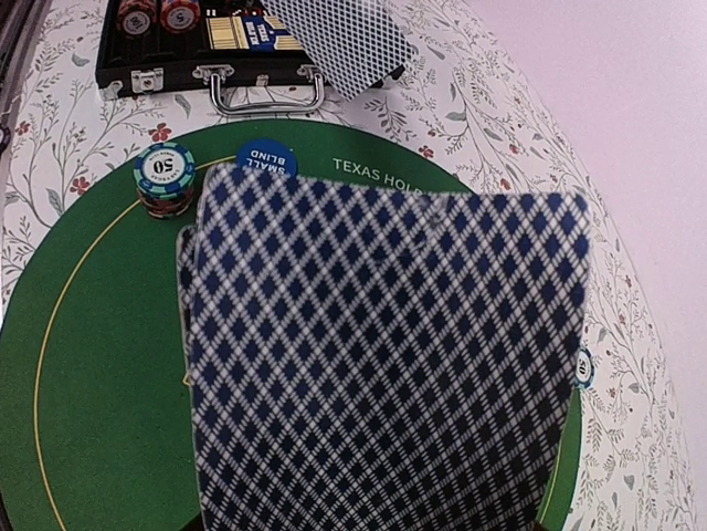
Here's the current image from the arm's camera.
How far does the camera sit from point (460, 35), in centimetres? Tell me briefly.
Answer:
The depth of point (460, 35) is 51.9 centimetres.
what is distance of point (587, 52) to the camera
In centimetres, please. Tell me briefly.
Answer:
In camera coordinates, point (587, 52) has a depth of 44.3 centimetres.
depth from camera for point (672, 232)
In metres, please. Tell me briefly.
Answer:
Point (672, 232) appears at a camera distance of 0.397 metres.
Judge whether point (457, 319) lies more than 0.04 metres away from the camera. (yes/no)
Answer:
yes
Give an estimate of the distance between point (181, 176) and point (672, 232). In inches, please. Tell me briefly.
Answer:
Going straight from point (181, 176) to point (672, 232) covers 22.9 inches.
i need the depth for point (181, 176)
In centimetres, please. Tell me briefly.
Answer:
The depth of point (181, 176) is 21.2 centimetres.
